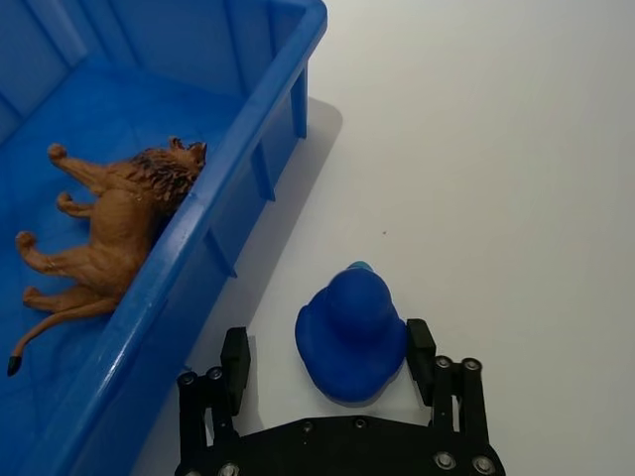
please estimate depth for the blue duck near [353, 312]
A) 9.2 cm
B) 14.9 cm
B
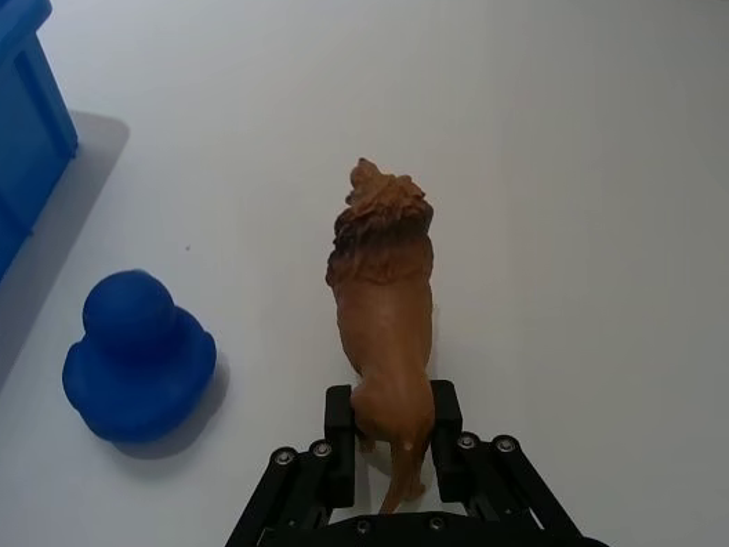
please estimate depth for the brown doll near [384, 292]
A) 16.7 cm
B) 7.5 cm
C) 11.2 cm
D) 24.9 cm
A
